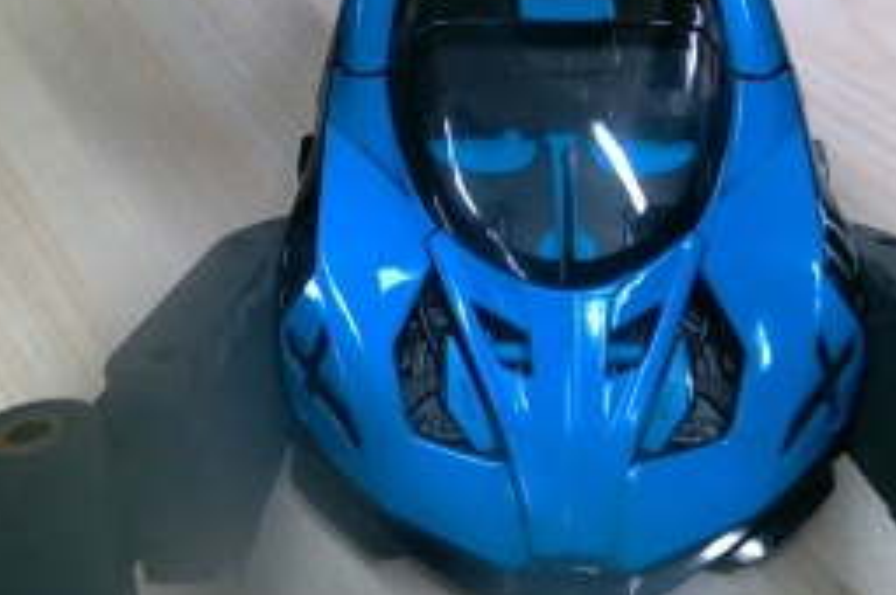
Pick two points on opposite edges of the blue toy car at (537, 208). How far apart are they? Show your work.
True span ≈ 5.7 cm
Edges: (295, 208), (834, 208)
Span in pixels = 834 − 295 = 539 px
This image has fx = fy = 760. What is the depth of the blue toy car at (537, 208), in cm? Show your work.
Distance = focal length × true span ÷ span in pixels = 760 × 5.7 ÷ 539 = 8.0 cm
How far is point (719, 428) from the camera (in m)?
0.082
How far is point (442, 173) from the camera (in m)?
0.093
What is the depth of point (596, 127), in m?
0.093
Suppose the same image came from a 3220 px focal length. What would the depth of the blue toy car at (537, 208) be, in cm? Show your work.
Distance = focal length × true span ÷ span in pixels = 3220 × 5.7 ÷ 539 = 34.1 cm
